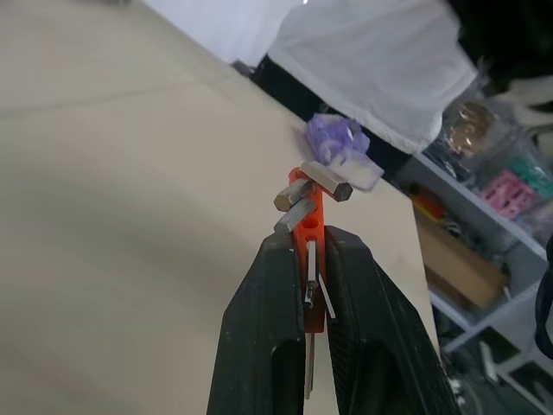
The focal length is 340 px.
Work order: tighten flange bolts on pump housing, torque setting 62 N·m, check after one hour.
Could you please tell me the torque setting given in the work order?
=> 62 N·m
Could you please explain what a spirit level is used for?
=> A spirit level is used to check whether a surface is perfectly horizontal or vertical.
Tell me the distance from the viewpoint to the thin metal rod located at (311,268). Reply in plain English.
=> The camera is 0.080 metres from the thin metal rod located at (311,268).
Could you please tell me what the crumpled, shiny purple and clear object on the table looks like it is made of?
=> It looks like it is made of crumpled plastic, such as a wrapper or bag.
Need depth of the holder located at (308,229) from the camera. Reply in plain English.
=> 0.092 metres, roughly.
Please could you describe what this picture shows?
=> Dark gripper fingers hold an orange-red piece with several metal hex keys above a pale tabletop, with a white cloth and cluttered storage shelves in the background.
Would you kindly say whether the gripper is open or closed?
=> The gripper is closed around an object.
